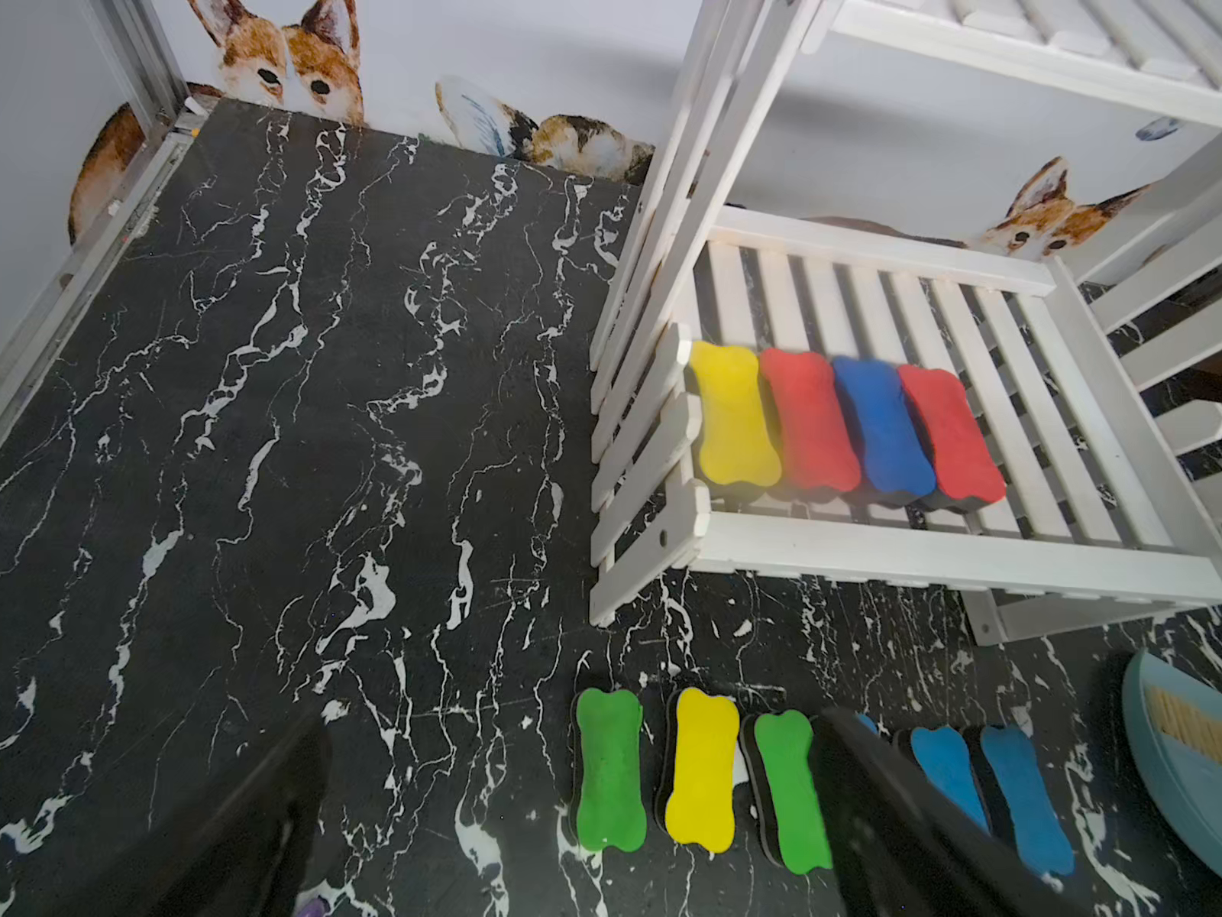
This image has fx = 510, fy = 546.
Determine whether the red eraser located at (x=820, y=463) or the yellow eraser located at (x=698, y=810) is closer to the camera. The red eraser, by the look of it.
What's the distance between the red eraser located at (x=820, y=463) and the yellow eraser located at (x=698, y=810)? roughly 18.9 centimetres
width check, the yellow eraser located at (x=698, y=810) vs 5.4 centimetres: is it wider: no
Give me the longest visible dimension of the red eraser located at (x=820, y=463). Probably 6.5 centimetres.
